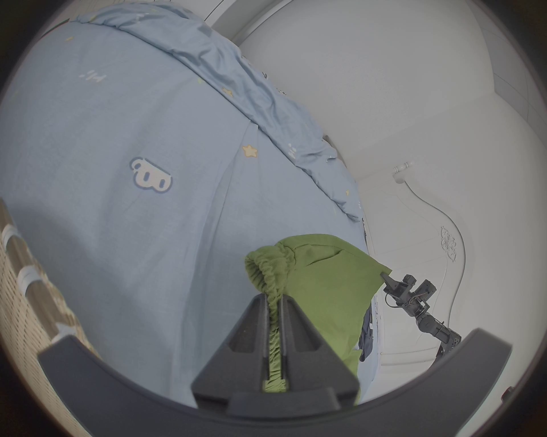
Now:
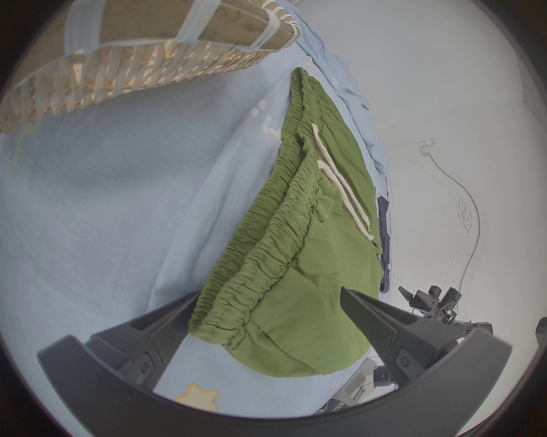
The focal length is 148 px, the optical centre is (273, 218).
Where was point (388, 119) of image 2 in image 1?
[357, 145]
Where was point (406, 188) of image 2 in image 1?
[383, 223]
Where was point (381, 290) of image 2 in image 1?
[362, 359]
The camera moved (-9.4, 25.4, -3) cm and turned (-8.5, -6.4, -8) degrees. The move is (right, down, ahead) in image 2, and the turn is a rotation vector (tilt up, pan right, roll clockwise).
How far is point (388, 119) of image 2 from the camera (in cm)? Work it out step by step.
Same point in image 1: (357, 145)
Lens distortion: too large to triangulate
Depth ≈ 118.7 cm
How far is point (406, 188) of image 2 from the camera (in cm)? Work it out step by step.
Same point in image 1: (383, 223)
Lens distortion: too large to triangulate
Depth ≈ 87.0 cm
